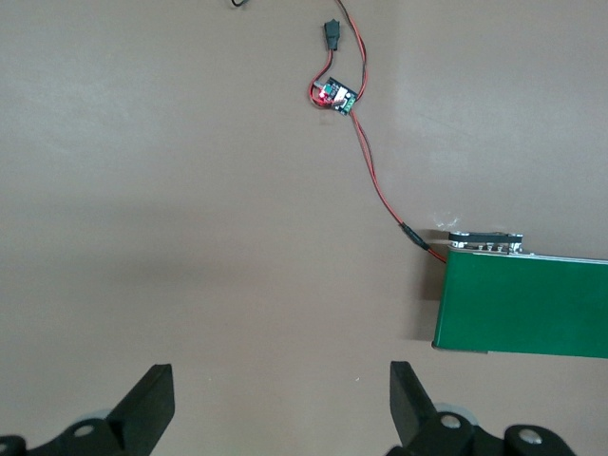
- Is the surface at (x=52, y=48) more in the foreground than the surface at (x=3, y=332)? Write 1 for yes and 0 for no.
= 1
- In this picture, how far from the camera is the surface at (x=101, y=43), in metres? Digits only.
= 0.518
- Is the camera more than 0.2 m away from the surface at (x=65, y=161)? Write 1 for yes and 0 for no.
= 1
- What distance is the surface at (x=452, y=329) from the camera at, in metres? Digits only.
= 0.541
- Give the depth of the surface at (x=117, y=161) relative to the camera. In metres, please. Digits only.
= 0.550
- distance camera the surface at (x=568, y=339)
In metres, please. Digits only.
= 0.546
